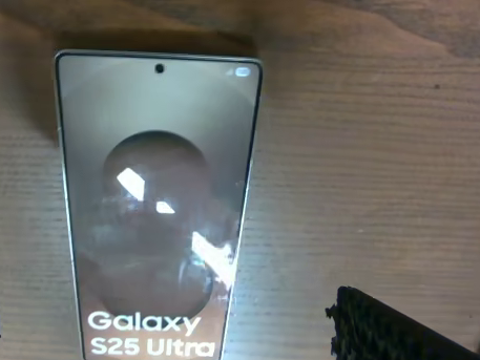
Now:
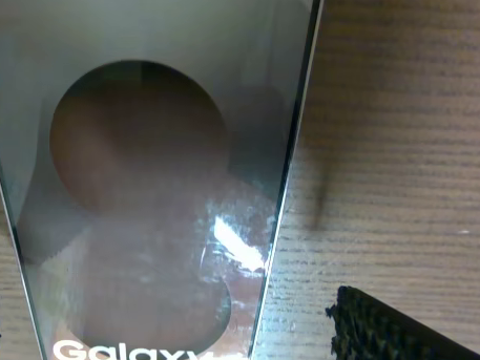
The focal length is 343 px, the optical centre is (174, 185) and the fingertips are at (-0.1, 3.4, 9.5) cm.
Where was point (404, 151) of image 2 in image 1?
[318, 180]
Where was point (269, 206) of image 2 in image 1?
[235, 214]
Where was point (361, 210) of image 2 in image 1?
[295, 218]
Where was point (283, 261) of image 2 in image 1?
[246, 253]
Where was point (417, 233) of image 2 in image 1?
[331, 232]
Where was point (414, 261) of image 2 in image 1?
[332, 252]
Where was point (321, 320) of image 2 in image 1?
[275, 295]
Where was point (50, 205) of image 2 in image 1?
[96, 215]
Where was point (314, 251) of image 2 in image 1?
[266, 245]
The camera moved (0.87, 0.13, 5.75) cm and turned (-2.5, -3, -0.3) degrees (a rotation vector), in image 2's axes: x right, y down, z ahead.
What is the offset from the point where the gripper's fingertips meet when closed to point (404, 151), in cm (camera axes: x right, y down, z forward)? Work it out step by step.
Same point in image 1: (318, 180)
Lens distortion: small
Without the rotation = (318, 180) rotated by (2.5, 3, 0.3) degrees = (340, 166)
Parallax in x = 340 - 404 = -64 px
Pixels from centre = 340 - 174 = 166 px
Depth = (focal length * move right - pixels from centre * move ahead) / parallax = (343 * 0.87 - 166 * 5.75) / (-64) = (298.41 - 954.5) / (-64) = -656.09 / (-64) = 10.3 cm
Right of the camera ≈ 7.1 cm
Down from the camera ≈ -1.0 cm
From the fingertips = (right, down, depth) - fingertips = (7.1, -1.0, 10.3) - (-0.1, 3.4, 9.5) = (7.2, -4.4, 0.8) cm
Between the fingers? no
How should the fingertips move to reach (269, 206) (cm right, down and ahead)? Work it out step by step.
Same point in image 1: (235, 214)
Lens distortion: small, but the parallax is too slight for a reliable depth
Depth ≈ 9.7 cm
Right of the camera = (x - centre x) * depth / focal length = (269 - 174) * 9.7 / 343 = 2.7 cm
Down from the camera = (y - centre y) * depth / focal length = (206 - 185) * 9.7 / 343 = 0.6 cm
From the fingertips = (right, down, depth) - fingertips = (2.7, 0.6, 9.7) - (-0.1, 3.4, 9.5) = (2.8, -2.8, 0.2) cm
Between the fingers? no
